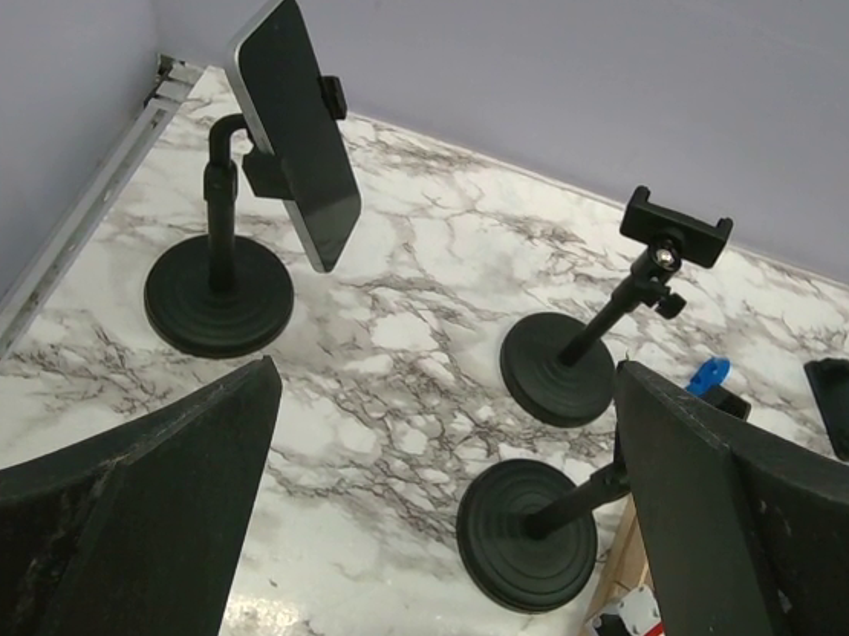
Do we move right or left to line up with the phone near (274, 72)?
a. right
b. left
b.
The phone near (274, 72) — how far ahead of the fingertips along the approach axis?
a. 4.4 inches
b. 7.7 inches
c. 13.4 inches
b.
